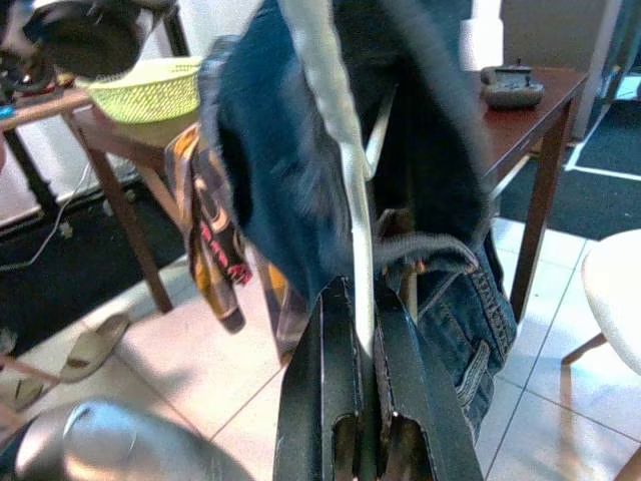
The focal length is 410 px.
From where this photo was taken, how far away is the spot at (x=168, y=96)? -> The z-distance from the camera to the spot at (x=168, y=96) is 82.8 cm.
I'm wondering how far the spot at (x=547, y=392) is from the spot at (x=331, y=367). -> As the crow flies, the spot at (x=331, y=367) to the spot at (x=547, y=392) is 113.6 cm.
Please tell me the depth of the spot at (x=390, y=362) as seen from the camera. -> The distance from the camera to the spot at (x=390, y=362) is 7.2 cm.
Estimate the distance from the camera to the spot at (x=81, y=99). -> The distance from the camera to the spot at (x=81, y=99) is 106.1 cm.
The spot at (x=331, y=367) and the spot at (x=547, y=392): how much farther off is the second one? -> The extra depth of the spot at (x=547, y=392) over the spot at (x=331, y=367) is 92.2 cm.
